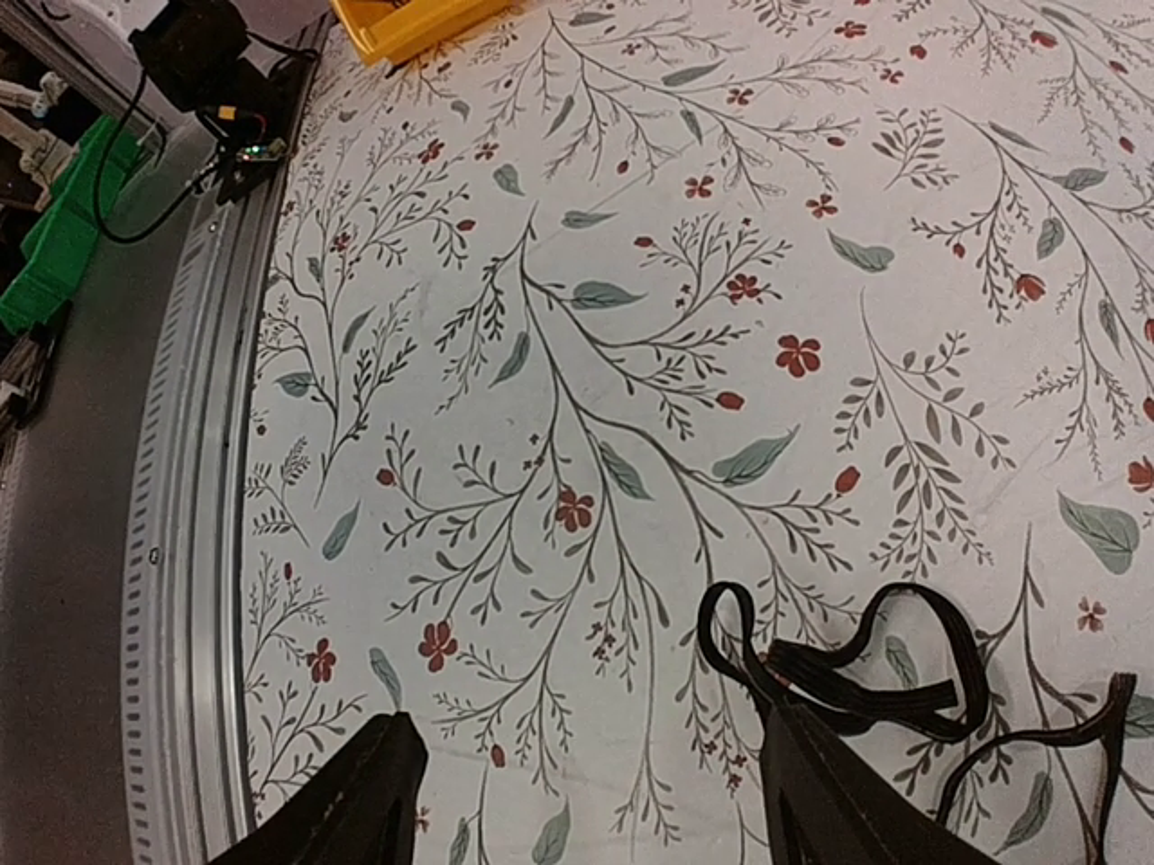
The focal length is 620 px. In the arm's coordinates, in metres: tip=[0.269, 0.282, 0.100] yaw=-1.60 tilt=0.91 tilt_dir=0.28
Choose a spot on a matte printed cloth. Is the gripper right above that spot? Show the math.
Matte printed cloth: pixel (662, 298)
Spot straight below the gripper: (700, 710)
Error right in the picture ≈ -0.001 m
Error up in the picture ≈ 0.151 m
Picture right, in the arm's axes = (cos(yaw), sin(yaw)) = (cos(-1.60), sin(-1.60)) = (-0.029, -1.000)
Picture up, in the arm's axes = (-sin(yaw), cos(yaw)) = (1.000, -0.029)
Move = error right × picture right + error up × picture up = -0.001 × (-0.029, -1.000) + 0.151 × (1.000, -0.029) = (0.151, -0.003) m
New position = tip + move = (0.269, 0.282) + (0.151, -0.003) = (0.420, 0.279) m
Length of the move = √(0.151² + (-0.003)²) = 0.151 m
Lined up (within 0.02 m)? 0.151 ≥ 0.02, so no
